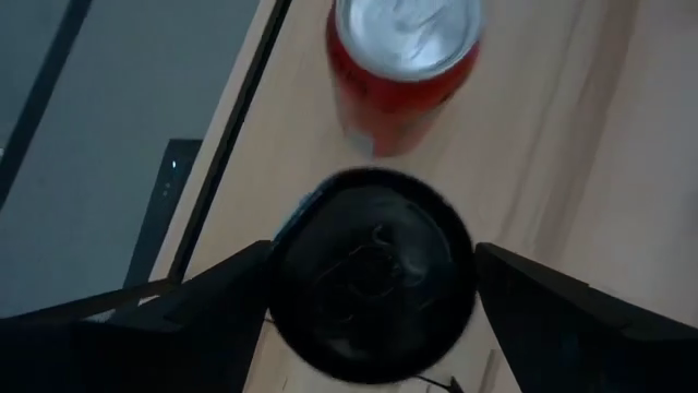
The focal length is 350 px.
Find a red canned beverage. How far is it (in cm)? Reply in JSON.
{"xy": [404, 43], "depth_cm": 12.6}
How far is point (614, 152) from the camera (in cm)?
29.2
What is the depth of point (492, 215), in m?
0.287
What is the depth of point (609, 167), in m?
0.291
